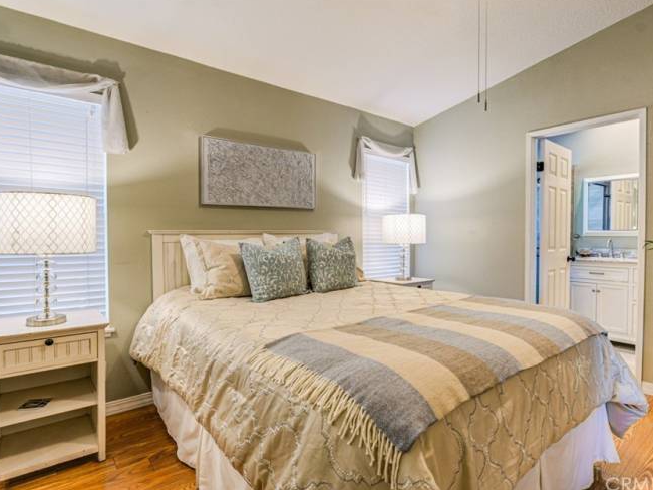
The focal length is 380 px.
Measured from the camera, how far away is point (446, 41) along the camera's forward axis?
290 cm

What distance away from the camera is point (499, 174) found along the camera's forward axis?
3708 mm

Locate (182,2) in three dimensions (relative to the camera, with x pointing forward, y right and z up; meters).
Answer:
(2.21, -0.85, 1.43)

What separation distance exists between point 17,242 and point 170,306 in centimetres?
79

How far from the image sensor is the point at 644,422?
7.93 feet

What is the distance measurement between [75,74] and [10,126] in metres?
0.47

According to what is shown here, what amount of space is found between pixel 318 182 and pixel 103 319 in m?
2.13

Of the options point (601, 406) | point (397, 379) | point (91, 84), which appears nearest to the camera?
point (397, 379)

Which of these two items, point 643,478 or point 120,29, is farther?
point 120,29

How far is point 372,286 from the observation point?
2.81m

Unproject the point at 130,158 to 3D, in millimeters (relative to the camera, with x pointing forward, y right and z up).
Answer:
(2508, -1310, 581)

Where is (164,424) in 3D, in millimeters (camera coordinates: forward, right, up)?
(2355, -1020, -1123)

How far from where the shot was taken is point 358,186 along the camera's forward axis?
386cm

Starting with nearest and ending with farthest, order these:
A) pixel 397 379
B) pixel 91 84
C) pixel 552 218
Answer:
pixel 397 379 < pixel 91 84 < pixel 552 218

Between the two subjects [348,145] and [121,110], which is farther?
[348,145]

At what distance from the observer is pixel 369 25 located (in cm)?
263

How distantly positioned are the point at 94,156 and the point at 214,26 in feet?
3.73

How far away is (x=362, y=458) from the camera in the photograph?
0.92 m

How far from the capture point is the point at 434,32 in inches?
110

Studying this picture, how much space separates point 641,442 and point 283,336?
222cm

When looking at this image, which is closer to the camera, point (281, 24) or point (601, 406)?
point (601, 406)

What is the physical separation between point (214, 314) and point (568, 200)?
3767 millimetres

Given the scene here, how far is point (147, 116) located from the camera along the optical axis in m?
2.57
